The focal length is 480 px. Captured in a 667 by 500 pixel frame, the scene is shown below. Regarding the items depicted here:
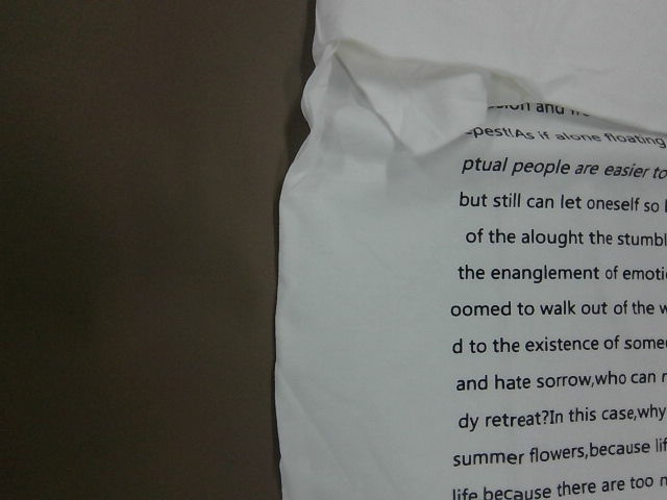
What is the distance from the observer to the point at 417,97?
28.9cm

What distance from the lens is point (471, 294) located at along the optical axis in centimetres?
29.7

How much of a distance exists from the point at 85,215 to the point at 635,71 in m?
0.354

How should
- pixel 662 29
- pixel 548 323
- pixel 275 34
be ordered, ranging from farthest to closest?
pixel 662 29 → pixel 548 323 → pixel 275 34

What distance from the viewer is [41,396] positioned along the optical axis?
0.253 metres

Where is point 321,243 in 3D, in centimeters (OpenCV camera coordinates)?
(-0.7, -0.6, 27.9)

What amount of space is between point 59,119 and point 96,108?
0.019 metres

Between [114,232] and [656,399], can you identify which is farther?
[656,399]

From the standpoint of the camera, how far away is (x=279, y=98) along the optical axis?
0.280 meters

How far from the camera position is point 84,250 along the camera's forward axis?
259mm

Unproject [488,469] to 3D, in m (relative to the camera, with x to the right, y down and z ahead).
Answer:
(0.093, 0.131, 0.292)

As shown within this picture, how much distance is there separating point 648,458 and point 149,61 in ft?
1.273

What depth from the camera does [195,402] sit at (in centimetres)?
26.6

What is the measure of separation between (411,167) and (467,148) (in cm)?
3.7

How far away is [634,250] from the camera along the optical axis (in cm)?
31.7

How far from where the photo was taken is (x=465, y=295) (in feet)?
0.972

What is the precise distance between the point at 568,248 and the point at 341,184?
152mm

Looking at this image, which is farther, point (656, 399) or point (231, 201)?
point (656, 399)

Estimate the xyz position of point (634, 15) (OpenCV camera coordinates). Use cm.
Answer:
(20.2, -16.0, 32.4)

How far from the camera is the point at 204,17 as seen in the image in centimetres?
27.4

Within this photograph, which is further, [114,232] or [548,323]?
[548,323]

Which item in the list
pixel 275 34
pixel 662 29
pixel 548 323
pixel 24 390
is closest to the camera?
pixel 24 390

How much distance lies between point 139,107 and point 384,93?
0.455ft
